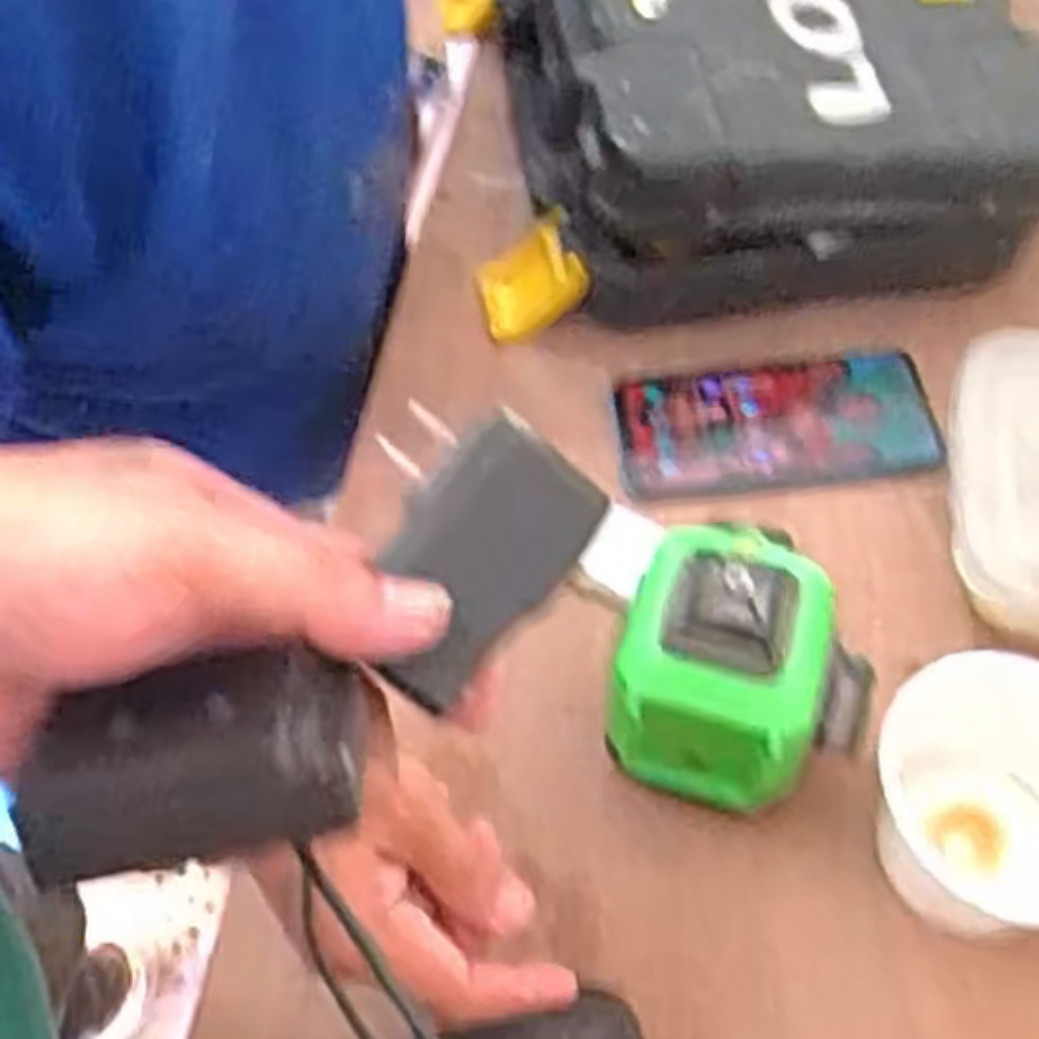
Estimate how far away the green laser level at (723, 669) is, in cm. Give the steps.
Edge pixels: (739, 526), (739, 814)
Real span ≈ 11.8 cm
Span in the image = 814 - 526 = 288 px
Focal length ≈ 1300 px
Distance from the camera = focal length · real span / span in the image = 1300 · 11.8 / 288 = 53.3 cm
